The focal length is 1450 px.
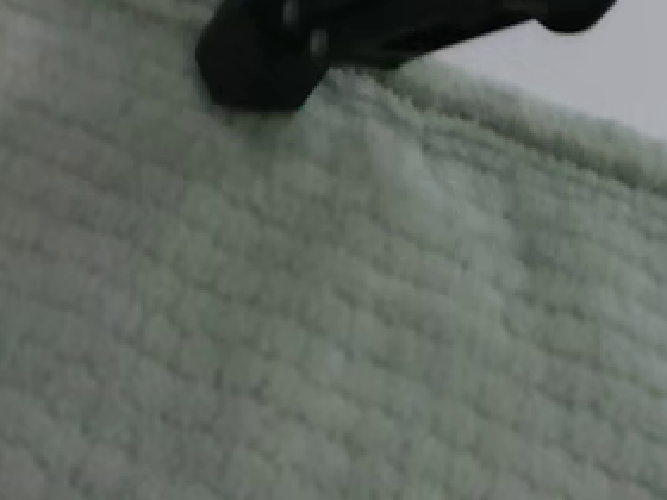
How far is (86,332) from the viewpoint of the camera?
239 mm

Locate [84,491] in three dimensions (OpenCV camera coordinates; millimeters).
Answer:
(-39, 38, 222)

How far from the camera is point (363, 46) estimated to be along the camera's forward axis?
0.23 meters

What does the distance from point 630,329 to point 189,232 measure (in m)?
0.08

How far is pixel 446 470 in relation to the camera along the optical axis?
9.56 inches

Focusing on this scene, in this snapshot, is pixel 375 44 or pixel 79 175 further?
pixel 79 175

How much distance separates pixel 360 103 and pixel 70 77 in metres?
0.06

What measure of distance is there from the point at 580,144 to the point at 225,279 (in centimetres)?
8.2

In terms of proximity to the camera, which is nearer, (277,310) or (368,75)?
(277,310)

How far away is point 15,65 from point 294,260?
64 millimetres

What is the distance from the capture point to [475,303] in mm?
265

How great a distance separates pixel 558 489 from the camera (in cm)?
24.7

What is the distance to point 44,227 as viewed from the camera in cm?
24.9

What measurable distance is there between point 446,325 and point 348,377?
23mm

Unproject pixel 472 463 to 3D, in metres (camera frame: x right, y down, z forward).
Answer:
(0.023, 0.036, 0.245)

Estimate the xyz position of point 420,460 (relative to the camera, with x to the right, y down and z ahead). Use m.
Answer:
(0.014, 0.035, 0.243)

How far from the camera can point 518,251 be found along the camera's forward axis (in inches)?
10.86

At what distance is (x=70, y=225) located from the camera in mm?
250

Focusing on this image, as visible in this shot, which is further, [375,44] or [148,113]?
[148,113]

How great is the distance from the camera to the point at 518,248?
10.88 inches
